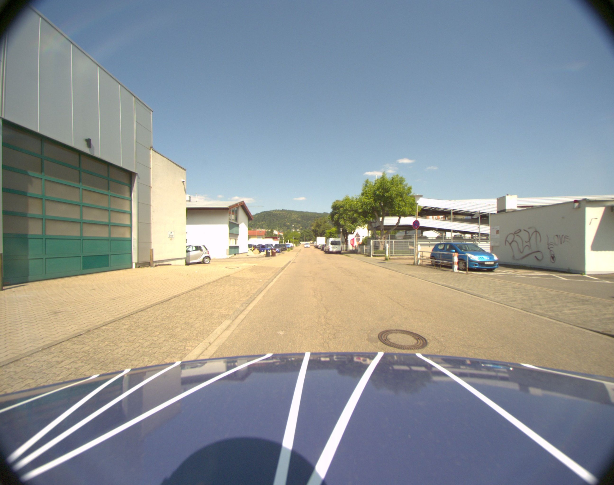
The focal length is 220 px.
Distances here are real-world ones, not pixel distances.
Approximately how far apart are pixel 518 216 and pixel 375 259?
10.8 meters

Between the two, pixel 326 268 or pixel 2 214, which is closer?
pixel 2 214

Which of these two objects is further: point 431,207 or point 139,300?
point 431,207

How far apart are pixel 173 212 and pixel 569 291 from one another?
18504mm

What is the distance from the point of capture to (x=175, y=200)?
13.9 m

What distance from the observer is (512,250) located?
522 inches

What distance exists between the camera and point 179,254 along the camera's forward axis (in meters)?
14.3

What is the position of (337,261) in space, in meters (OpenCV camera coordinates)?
(2.72, 1.52, 19.72)

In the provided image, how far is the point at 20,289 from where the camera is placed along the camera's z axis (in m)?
6.44

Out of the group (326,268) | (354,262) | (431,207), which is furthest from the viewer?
(431,207)

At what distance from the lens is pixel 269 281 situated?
381 inches

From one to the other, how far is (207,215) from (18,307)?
1916 cm

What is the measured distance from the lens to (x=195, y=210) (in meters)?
22.1

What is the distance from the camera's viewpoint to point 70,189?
799 centimetres

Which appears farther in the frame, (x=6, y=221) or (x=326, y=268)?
(x=326, y=268)

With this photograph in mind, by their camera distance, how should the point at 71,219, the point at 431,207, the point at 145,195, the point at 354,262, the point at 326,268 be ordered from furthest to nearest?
1. the point at 431,207
2. the point at 354,262
3. the point at 326,268
4. the point at 145,195
5. the point at 71,219

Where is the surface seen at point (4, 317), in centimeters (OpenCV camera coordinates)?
(-618, 147, 438)

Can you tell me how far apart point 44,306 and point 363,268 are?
13765 mm

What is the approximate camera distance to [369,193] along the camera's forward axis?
26278mm

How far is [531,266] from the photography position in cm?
1196

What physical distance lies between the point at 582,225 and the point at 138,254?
810 inches

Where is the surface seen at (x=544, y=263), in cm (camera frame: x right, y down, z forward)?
(1224, 98, 1120)

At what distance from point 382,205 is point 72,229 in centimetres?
2555
